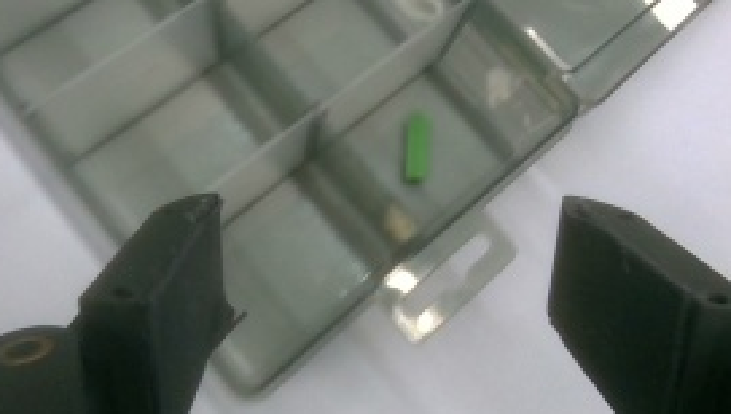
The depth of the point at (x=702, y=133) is 232 millimetres.
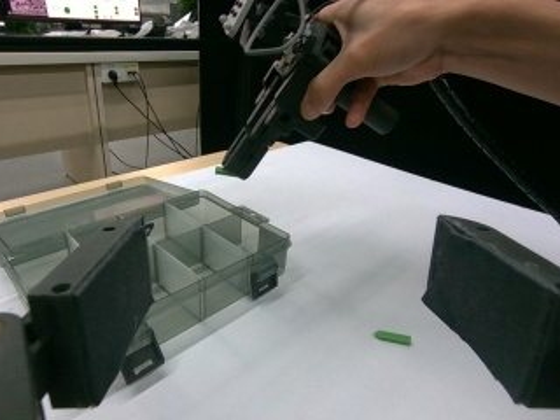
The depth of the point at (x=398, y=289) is 349 millimetres.
